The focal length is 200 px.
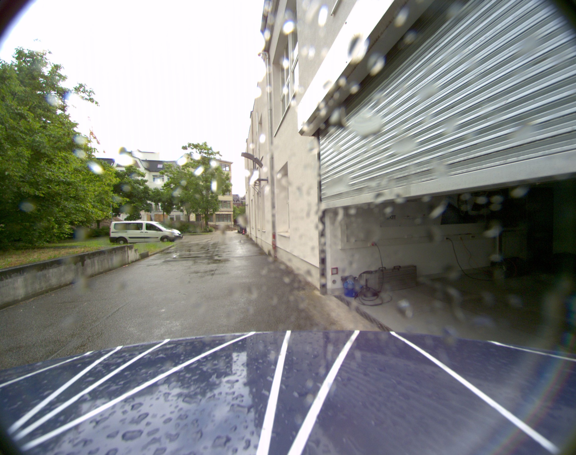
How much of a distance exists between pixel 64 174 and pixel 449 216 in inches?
459

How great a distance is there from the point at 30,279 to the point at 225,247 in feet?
30.1

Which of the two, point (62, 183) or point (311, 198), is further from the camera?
point (62, 183)

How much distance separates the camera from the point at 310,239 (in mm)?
4284

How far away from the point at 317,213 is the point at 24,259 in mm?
8828

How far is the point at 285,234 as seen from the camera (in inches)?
310

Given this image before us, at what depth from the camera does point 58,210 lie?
7.30 metres

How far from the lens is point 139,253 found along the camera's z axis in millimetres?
10354

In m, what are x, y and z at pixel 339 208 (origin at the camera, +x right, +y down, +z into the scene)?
(0.77, -0.33, 3.09)

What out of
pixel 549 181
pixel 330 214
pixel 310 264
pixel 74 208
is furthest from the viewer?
pixel 74 208

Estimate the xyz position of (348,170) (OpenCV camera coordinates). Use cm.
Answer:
(82, -83, 281)

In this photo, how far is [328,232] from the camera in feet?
12.9

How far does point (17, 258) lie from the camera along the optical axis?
606cm

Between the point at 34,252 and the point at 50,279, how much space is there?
5.16m

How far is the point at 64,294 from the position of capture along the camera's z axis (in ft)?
16.4

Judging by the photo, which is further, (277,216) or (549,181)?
(277,216)

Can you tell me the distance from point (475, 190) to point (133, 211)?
1362 inches

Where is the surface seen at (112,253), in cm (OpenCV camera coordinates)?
(-631, 84, 722)

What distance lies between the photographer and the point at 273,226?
8.07m

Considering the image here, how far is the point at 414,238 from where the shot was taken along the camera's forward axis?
4.47 meters

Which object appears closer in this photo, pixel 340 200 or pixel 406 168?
pixel 406 168

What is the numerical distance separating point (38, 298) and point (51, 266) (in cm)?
79

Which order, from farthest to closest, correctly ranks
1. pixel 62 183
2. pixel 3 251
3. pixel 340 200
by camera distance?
pixel 3 251 > pixel 62 183 > pixel 340 200
